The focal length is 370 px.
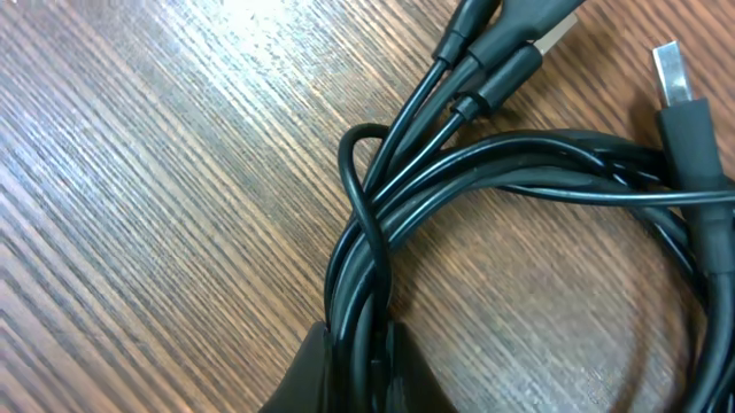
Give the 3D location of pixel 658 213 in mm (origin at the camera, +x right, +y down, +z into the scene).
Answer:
(72, 2, 90)

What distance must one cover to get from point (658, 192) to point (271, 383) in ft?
0.351

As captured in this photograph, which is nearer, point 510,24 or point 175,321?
point 510,24

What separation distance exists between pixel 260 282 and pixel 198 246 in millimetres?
20

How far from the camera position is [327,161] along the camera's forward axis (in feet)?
0.327

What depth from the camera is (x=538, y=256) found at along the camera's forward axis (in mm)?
98

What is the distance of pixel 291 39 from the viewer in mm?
99

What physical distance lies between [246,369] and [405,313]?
0.047 m

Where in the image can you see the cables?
[482,161]

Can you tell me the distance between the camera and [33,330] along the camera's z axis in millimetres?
106

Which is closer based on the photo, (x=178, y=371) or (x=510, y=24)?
(x=510, y=24)

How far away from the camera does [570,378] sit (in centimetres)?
9.8

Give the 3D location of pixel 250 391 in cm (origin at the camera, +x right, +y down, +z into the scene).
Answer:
(-3.1, 5.2, 10.3)

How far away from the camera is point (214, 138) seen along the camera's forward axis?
0.101 m

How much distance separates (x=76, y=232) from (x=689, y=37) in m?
0.172

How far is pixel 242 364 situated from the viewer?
103mm

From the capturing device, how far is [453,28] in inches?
3.46
